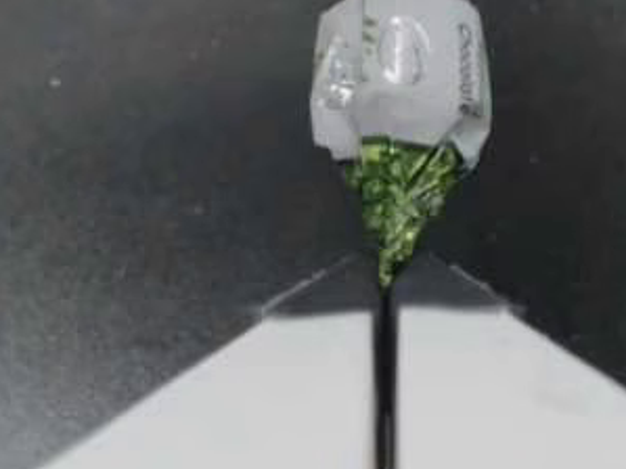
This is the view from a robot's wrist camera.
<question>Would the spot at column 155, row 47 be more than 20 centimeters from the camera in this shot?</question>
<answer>Yes.</answer>
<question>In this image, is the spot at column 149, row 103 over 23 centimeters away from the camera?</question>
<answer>Yes.</answer>
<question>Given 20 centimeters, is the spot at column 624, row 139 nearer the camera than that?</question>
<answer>No.</answer>
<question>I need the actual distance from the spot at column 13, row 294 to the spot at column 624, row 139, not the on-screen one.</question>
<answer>~18.7 centimeters.</answer>
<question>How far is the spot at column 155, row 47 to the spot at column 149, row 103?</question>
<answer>~2.2 centimeters.</answer>
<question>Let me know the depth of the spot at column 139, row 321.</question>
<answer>~39.2 centimeters.</answer>
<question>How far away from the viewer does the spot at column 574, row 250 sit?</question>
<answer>~37.0 centimeters.</answer>
